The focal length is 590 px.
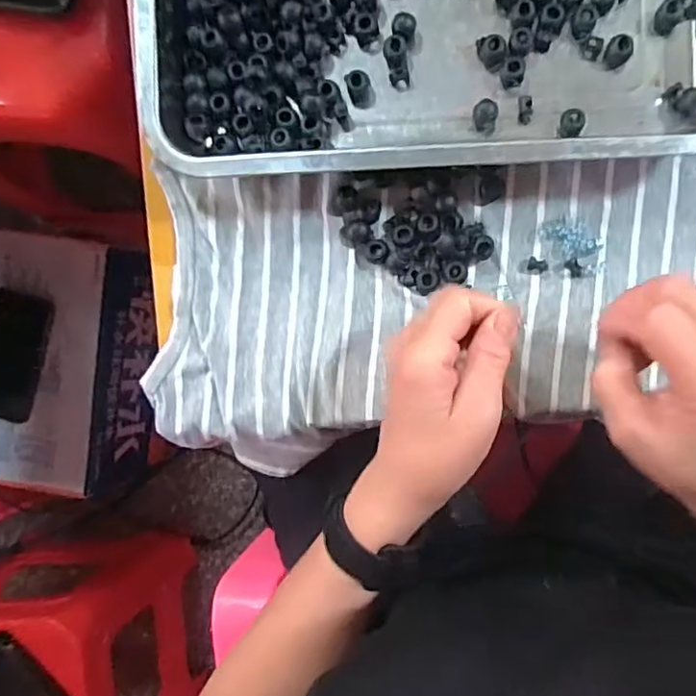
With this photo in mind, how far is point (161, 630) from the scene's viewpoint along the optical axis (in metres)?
0.868

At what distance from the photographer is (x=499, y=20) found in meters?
0.369

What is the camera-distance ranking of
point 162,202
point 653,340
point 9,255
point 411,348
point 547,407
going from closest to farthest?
point 653,340
point 411,348
point 547,407
point 162,202
point 9,255

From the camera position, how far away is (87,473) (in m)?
0.794

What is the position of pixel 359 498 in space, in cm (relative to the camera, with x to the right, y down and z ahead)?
(0.7, 8.6, 33.4)

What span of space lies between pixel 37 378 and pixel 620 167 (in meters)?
0.747

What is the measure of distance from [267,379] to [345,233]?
0.108 metres

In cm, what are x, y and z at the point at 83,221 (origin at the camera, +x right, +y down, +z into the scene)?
(-32.8, -15.6, 78.2)

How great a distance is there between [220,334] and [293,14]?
0.199 m

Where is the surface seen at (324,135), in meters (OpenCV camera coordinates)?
(-0.013, -0.130, 0.373)

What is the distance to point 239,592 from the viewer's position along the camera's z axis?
0.462 meters

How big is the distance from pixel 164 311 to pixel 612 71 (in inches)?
12.70

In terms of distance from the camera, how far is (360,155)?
0.345 metres

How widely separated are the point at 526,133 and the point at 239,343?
0.227 m

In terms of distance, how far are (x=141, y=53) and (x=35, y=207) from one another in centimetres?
45.9

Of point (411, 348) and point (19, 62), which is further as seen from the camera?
point (19, 62)

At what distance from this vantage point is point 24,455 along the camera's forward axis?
0.822m

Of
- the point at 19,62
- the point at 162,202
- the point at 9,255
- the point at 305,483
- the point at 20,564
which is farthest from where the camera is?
the point at 20,564

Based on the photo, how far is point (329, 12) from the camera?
37.7 centimetres

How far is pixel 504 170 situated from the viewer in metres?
0.370

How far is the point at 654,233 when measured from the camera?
0.358 metres

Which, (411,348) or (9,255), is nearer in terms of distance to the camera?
(411,348)

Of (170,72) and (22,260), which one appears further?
(22,260)
